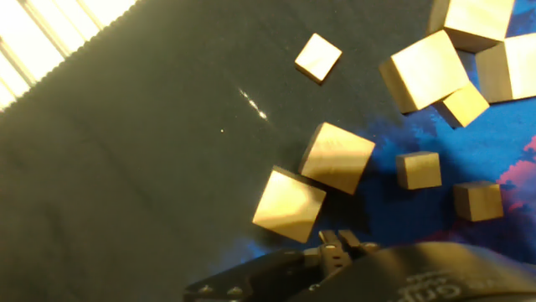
Depth reading at the cube @ column 473, row 20, in inches? Answer in a sentence. -> The distance from the camera to the cube @ column 473, row 20 is 12.2 inches.
What would you say the width of the small block @ column 291, row 200 is, in inches? Answer in a sentence. -> The estimated width of the small block @ column 291, row 200 is 1.9 inches.
Looking at this photo, what's the depth of the small block @ column 291, row 200, in inches? Answer in a sentence. -> The range from the camera to the small block @ column 291, row 200 is 12.7 inches.
